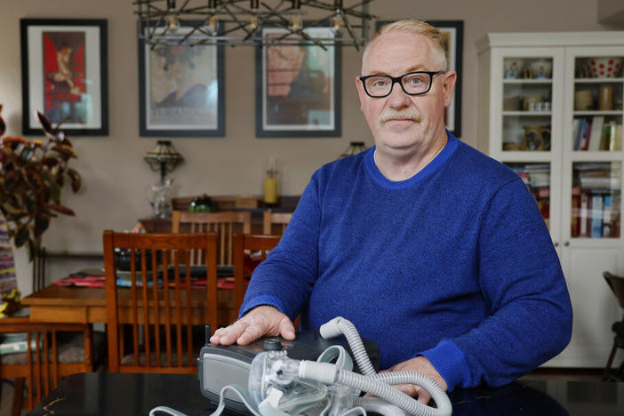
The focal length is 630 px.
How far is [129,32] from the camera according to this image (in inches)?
169

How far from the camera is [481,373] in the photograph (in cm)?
102

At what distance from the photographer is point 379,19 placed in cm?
426

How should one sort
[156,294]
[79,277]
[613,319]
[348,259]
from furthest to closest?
[613,319]
[79,277]
[156,294]
[348,259]

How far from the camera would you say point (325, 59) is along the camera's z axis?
4.29 m

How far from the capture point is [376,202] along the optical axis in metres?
1.28

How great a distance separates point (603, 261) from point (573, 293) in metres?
0.26

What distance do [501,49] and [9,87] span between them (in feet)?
10.8

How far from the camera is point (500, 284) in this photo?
3.67 feet

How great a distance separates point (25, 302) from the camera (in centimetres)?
239

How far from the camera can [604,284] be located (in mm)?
3814

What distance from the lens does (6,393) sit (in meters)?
3.28

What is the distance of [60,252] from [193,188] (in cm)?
102

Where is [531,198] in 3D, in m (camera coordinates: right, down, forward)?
(0.40, -0.02, 1.17)

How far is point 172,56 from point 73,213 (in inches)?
48.7

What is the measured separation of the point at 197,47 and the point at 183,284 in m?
2.16

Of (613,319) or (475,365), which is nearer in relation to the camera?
(475,365)

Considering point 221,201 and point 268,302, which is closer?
point 268,302

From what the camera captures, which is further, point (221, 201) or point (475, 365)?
point (221, 201)

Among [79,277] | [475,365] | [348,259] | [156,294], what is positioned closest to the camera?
[475,365]

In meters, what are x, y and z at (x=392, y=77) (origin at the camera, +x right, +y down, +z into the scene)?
(0.16, -0.25, 1.23)

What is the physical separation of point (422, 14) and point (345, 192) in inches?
129

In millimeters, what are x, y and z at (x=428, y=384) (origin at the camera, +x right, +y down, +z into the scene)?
(156, 236, 848)
